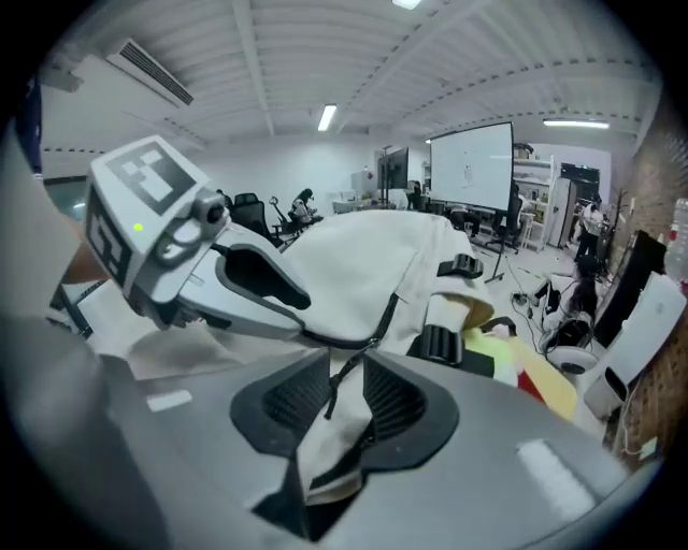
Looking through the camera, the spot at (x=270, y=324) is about 11 cm away.
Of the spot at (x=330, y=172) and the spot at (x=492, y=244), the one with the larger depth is the spot at (x=330, y=172).
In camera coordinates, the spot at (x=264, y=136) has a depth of 314 cm.
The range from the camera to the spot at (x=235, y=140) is 294 cm.
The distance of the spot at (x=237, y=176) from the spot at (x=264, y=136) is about 124 cm.
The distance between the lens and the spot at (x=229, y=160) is 310 cm.
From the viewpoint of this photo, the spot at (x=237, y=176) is 330 cm away.
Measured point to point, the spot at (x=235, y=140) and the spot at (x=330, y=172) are 266 cm apart.
